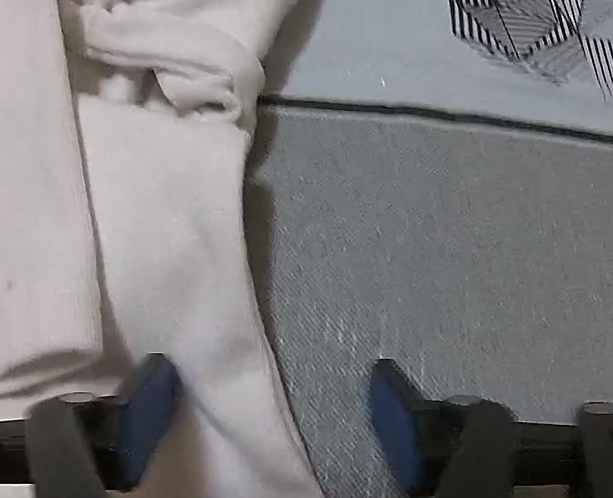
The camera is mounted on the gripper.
Depth-wise, the surface at (356, 53) or the surface at (456, 376): which comes first? Answer in a sentence.
Weighing the surface at (356, 53) against the surface at (456, 376) for camera distance, the nearer is the surface at (456, 376).
Depth-wise, the surface at (474, 162) or the surface at (448, 487): which comes first? Answer in a sentence.
Weighing the surface at (474, 162) against the surface at (448, 487) for camera distance, the nearer is the surface at (448, 487).
Depth-wise, the surface at (410, 409) or the surface at (126, 122): which comes first? Answer in a sentence.
Weighing the surface at (410, 409) against the surface at (126, 122) for camera distance, the nearer is the surface at (410, 409).
Range to the surface at (235, 39) (meters)? Answer in a sentence.
In this image, the depth of the surface at (235, 39) is roughly 0.180 metres.
What is the true 3D distance from the surface at (126, 122) to the surface at (410, 409) (meters)? Answer in a sentence.
A string stretched from the surface at (126, 122) to the surface at (410, 409) would measure 0.116 metres.
